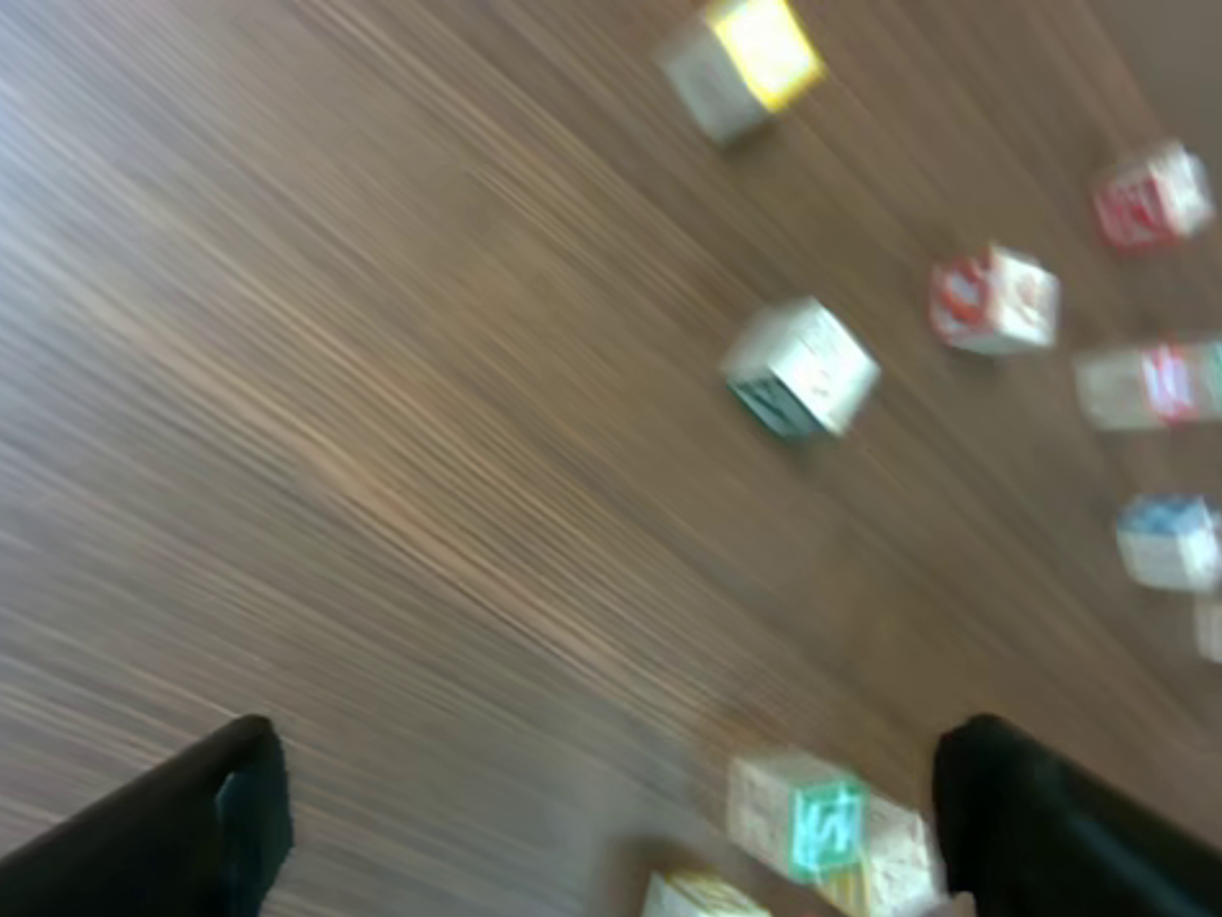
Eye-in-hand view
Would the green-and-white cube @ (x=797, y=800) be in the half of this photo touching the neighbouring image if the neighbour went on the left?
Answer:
No.
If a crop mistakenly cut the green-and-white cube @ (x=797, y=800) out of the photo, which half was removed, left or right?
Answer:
Right.
